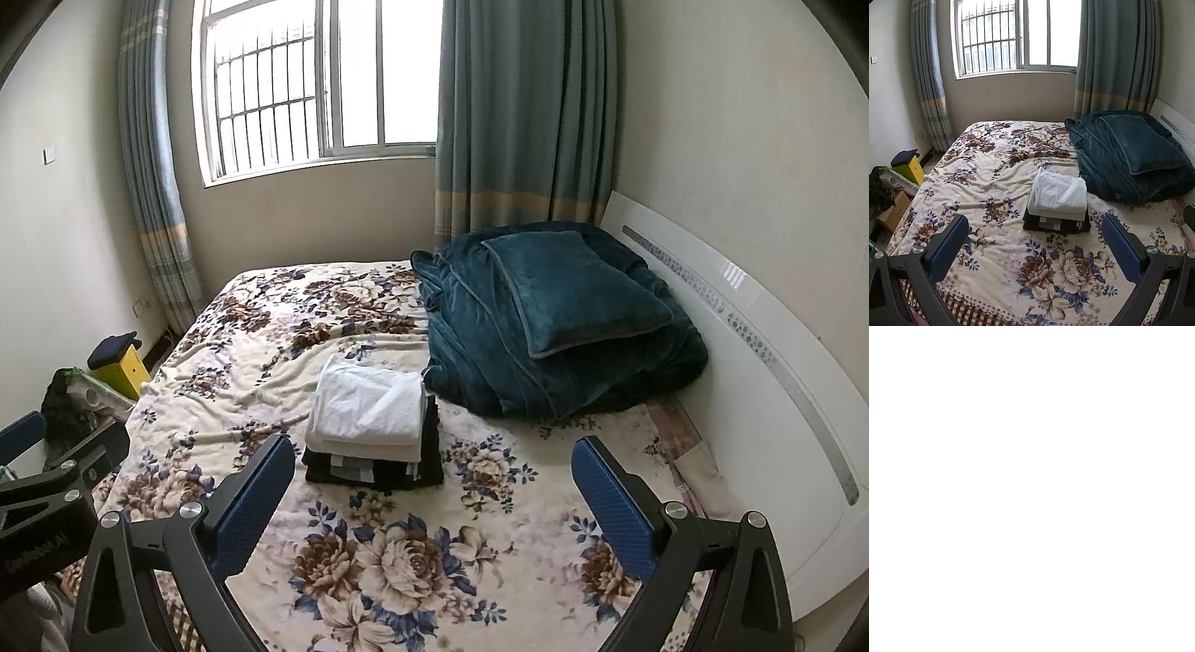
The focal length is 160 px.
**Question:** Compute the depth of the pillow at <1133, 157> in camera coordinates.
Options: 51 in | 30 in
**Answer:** 30 in

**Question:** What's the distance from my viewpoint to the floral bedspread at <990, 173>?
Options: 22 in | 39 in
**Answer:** 39 in

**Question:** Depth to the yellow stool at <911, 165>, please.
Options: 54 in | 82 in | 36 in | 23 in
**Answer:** 54 in

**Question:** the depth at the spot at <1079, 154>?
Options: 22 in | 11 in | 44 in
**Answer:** 44 in

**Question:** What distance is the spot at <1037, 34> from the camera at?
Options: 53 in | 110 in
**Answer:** 53 in

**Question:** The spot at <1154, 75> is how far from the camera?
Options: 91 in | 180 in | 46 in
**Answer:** 46 in

